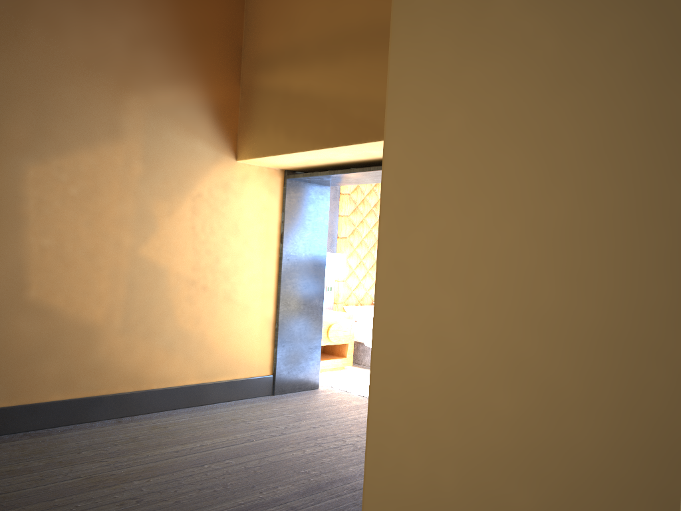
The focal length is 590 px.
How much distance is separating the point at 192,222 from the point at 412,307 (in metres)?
4.54

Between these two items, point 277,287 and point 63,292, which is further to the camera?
point 277,287

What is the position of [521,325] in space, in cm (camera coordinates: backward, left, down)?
(-66, -20, 6)

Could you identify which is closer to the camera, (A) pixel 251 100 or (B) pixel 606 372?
(B) pixel 606 372

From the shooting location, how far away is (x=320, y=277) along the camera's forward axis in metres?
6.09

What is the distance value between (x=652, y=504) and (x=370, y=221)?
304 inches

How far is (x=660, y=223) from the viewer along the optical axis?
560mm

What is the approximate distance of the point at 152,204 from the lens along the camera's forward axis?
4821mm

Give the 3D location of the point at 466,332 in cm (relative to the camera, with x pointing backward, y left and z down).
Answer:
(-71, -15, 8)

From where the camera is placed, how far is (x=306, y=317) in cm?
598

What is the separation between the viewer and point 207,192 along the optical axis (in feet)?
16.9

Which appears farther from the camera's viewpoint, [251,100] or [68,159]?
[251,100]

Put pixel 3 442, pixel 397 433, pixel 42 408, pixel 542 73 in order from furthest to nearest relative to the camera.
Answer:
pixel 42 408 → pixel 3 442 → pixel 397 433 → pixel 542 73

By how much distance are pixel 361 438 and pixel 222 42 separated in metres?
3.57

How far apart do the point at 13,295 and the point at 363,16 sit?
317cm

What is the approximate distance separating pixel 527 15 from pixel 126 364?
15.2ft

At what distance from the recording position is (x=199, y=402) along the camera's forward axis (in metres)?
5.19

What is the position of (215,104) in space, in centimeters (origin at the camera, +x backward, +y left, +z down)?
(-517, 109, -144)

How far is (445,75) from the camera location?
0.75m

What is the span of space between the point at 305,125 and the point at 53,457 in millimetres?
2951

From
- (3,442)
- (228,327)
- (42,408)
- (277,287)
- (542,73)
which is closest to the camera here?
(542,73)

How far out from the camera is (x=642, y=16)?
58cm

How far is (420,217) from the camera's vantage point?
0.77 metres
